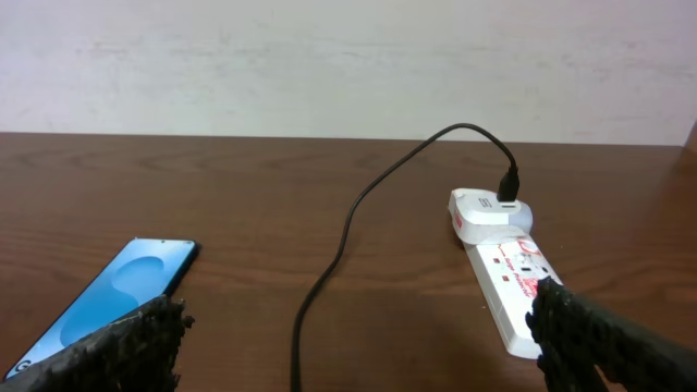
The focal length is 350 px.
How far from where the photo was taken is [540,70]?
0.555 meters

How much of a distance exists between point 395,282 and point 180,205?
285 millimetres

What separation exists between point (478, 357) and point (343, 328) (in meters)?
0.106

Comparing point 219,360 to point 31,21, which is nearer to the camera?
point 219,360

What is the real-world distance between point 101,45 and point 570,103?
0.761 m

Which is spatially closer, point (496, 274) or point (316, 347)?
point (316, 347)

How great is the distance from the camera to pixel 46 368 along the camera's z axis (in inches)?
2.38

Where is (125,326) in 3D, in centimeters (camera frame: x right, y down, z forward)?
(-4.7, 2.8, 7.5)

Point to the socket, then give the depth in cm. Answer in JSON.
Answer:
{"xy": [512, 284], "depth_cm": 29.6}

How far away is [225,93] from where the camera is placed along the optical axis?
0.585m

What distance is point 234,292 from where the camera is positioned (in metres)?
0.320

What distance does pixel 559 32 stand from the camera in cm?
52.7

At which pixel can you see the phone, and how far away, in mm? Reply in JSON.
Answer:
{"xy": [121, 294], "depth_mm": 307}

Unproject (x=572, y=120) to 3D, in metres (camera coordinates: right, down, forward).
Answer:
(0.386, -0.126, 0.595)

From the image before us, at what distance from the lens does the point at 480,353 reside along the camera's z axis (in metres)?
0.270

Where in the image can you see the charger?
[354, 207]

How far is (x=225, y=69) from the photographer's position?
565mm

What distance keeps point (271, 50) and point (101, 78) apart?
29.0cm

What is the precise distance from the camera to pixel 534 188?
48.6 centimetres

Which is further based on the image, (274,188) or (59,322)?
(274,188)
